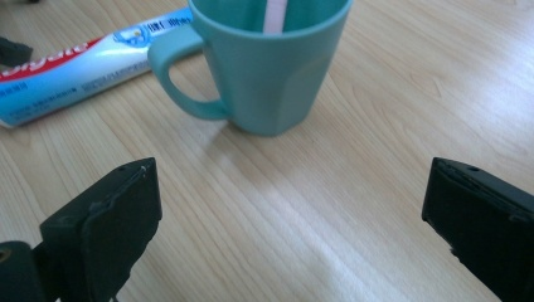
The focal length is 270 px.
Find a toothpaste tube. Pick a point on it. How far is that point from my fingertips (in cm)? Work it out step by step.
Where the fingertips would meet: pixel (288, 166), depth: about 11.2 cm
Toothpaste tube: pixel (58, 79), depth: about 20.4 cm
Ahead = object depth - fingertip depth = 20.4 - 11.2 = 9.2 cm
Right of the fingertips: about -16.5 cm
Down from the fingertips: about -6.0 cm
Distance = sqrt(ahead^2 + right^2 + down^2) = sqrt(9.2^2 + (-16.5)^2 + (-6.0)^2) = 19.8 cm
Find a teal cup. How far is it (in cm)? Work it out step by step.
Position in the image: (267, 66)
Edge pixels: (153, 67), (328, 67)
Size in the image = 328 - 153 = 175 px
Physical size: about 9.8 cm
Distance = focal length * physical size / size in the image = 270 * 9.8 / 175 = 15.1 cm
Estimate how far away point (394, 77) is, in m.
0.243
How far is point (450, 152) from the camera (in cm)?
20.8
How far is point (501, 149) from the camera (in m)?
0.210
